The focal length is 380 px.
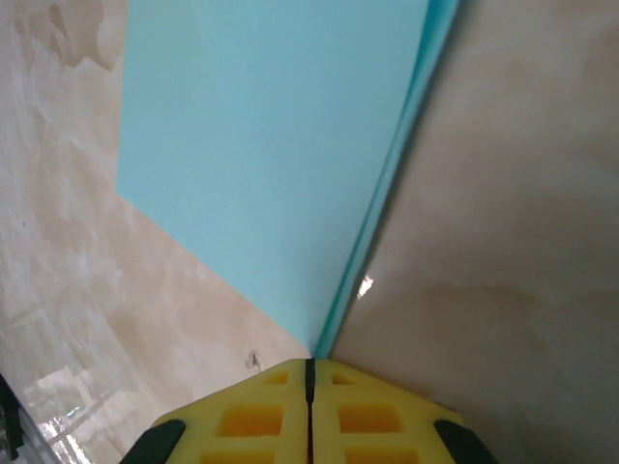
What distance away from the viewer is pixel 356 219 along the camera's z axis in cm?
7.9

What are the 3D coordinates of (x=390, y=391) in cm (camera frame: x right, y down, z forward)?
(1.5, 3.0, 7.2)

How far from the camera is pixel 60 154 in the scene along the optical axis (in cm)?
16.0

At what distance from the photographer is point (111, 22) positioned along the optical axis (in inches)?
4.62

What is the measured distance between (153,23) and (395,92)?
7.7 cm

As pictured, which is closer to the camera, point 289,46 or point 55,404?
point 289,46

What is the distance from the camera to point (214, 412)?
6.7cm

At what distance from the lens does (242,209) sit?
99 millimetres

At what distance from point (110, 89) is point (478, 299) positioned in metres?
0.127

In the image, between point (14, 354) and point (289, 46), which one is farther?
point (14, 354)

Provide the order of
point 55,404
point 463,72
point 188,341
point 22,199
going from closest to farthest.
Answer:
point 463,72, point 188,341, point 22,199, point 55,404

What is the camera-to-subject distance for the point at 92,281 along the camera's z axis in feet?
0.551

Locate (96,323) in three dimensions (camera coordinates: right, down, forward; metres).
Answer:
(-0.099, 0.040, 0.175)

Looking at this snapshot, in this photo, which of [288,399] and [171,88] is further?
[171,88]

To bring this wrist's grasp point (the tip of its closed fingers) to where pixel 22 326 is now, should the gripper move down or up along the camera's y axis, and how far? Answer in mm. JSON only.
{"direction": "down", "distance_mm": 25}

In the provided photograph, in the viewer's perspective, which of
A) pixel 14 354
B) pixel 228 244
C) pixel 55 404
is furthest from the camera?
pixel 14 354

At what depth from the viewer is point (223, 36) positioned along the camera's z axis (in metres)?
0.090

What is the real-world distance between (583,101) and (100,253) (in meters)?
0.165

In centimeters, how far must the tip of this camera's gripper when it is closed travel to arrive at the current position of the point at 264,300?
2.4

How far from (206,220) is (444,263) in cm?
6.8

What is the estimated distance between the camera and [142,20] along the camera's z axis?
108 mm

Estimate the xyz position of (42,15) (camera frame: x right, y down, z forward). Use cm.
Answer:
(-10.2, -8.4, 14.4)

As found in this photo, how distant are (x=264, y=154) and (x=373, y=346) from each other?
0.051 metres

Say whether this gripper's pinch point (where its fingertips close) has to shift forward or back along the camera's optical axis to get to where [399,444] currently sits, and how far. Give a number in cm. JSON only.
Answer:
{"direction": "back", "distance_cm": 3.5}

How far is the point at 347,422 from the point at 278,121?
6.5 cm

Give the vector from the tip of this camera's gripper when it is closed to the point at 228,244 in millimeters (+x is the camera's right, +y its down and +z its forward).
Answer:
(-23, -33, 12)

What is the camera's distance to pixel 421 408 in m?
0.069
